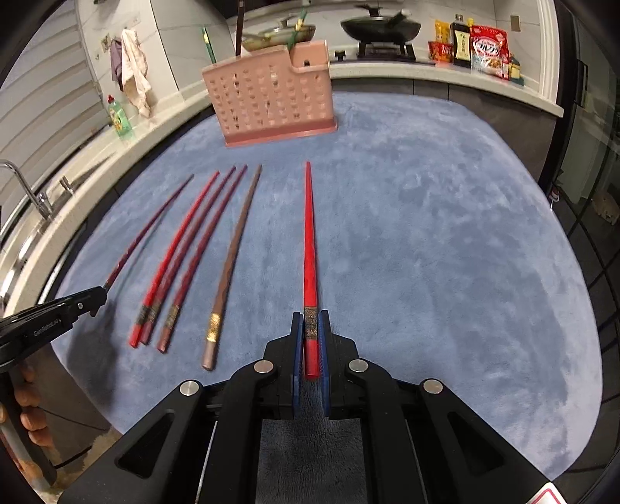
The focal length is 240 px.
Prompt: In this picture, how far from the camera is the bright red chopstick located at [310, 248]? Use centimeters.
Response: About 17.7 centimeters.

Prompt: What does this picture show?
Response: A gripper's view of a round blue-grey table in a kitchen, with several chopsticks laid out near a pink basket and another gripper at the left holding one of them.

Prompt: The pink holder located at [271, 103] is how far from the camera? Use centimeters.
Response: It's roughly 28.7 centimeters from the lens.

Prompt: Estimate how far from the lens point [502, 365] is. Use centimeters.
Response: I'd estimate 10.6 centimeters.

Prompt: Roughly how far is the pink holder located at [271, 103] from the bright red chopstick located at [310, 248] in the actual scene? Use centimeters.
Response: They're about 24.9 centimeters apart.

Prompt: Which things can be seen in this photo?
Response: Chopsticks, a pink basket, a round table, black grippers, pans, a stove, a faucet, bottles, food packets and hanging cloths are in view.

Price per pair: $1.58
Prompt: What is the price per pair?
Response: $1.58 per pair

